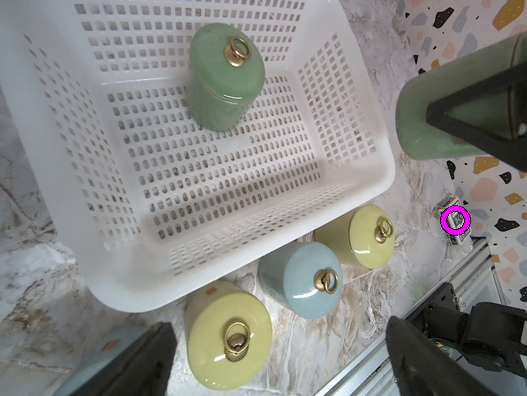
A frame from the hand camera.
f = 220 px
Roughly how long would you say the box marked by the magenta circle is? around 0.10m
